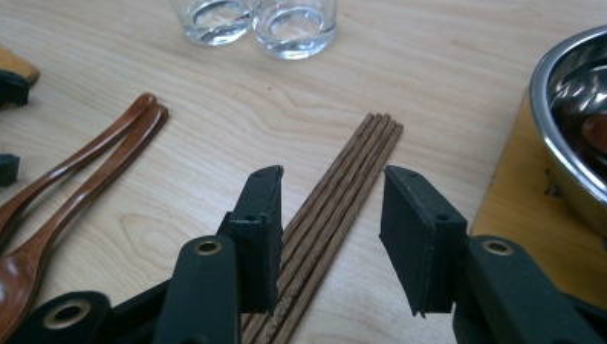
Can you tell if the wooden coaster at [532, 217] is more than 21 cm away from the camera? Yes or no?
no
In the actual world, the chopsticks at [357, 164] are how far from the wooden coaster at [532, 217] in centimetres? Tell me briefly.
Just about 9.0 cm.
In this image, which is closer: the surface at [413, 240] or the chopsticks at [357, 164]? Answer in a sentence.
The surface at [413, 240] is closer.
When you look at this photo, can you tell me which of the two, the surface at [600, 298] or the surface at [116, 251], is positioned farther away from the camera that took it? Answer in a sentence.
The surface at [116, 251] is the farther one.
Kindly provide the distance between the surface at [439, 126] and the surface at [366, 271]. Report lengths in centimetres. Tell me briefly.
Around 10.1 cm.
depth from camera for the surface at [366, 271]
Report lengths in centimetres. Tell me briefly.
Depth: 15.8 cm.
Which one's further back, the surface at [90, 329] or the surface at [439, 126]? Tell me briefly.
the surface at [439, 126]
